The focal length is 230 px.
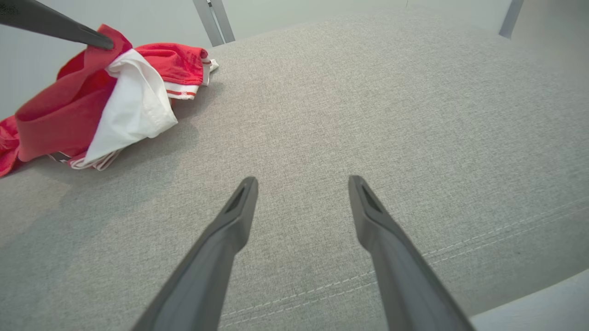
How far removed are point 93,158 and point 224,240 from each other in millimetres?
210

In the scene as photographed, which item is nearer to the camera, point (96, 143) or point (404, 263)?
point (404, 263)

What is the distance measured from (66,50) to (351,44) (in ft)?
2.729

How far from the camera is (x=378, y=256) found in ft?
0.247

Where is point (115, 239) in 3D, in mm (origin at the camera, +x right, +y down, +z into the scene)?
(-153, 65, 191)

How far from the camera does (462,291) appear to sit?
5.82 inches

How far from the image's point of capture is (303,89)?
0.270 m

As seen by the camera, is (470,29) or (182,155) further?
(470,29)

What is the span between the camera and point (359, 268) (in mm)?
159

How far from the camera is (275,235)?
17.7cm

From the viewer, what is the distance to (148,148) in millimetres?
246

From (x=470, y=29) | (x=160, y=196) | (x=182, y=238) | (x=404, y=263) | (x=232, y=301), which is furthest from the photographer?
(x=470, y=29)

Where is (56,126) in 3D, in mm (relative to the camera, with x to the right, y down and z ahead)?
(-220, -35, 201)

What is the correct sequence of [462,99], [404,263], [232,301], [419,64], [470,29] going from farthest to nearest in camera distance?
1. [470,29]
2. [419,64]
3. [462,99]
4. [232,301]
5. [404,263]

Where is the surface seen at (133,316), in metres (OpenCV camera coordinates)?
(-0.119, 0.113, 0.163)

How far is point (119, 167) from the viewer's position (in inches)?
9.29

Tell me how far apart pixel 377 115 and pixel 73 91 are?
283mm

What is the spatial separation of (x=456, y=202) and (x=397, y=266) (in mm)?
142

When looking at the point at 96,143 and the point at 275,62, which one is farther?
the point at 275,62

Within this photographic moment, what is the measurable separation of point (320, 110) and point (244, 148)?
0.293 ft

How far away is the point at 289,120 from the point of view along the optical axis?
0.240 m

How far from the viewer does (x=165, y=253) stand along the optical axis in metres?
0.180

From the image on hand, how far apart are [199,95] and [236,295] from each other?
0.243 meters
